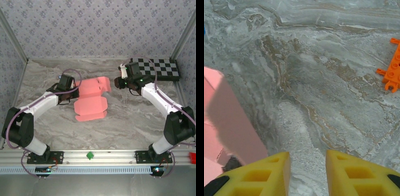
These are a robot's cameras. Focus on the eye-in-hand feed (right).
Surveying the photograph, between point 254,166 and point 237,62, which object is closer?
point 254,166

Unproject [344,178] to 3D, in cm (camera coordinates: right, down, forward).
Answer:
(1.7, 3.1, 6.1)

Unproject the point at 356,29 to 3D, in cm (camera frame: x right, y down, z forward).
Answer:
(10.4, -13.3, 30.3)

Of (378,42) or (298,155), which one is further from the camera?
(378,42)

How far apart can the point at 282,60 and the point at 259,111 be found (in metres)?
0.110

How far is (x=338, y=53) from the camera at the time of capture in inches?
11.72

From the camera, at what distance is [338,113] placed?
0.265 meters

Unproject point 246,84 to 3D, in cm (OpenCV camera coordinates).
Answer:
(-11.2, -2.7, 32.6)

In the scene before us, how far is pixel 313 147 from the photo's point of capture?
259 millimetres

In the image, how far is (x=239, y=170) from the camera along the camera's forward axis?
0.071 meters

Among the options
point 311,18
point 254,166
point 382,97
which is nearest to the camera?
point 254,166

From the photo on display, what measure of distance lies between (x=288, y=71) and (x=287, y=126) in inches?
4.19

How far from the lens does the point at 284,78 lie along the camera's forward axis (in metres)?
0.310

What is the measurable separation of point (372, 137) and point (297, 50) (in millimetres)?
211

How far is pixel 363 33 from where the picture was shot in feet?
0.976

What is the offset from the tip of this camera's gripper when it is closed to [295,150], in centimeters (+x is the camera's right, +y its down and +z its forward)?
(-1.5, 5.2, 17.2)

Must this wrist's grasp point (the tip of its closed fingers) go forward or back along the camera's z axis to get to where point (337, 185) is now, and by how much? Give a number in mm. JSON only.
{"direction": "back", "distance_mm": 31}

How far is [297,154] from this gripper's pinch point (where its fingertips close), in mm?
179

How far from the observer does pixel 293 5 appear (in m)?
0.358

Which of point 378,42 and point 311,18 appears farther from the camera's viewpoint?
point 311,18

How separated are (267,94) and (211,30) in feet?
0.798

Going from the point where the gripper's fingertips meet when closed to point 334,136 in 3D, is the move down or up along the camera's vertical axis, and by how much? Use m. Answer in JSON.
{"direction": "down", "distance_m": 0.027}

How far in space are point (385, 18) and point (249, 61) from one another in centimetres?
28.4

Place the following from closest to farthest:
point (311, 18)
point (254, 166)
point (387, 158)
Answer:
point (254, 166)
point (387, 158)
point (311, 18)

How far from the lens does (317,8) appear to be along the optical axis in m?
0.340

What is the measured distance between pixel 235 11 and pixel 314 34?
223 mm

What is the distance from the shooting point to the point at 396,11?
0.965ft
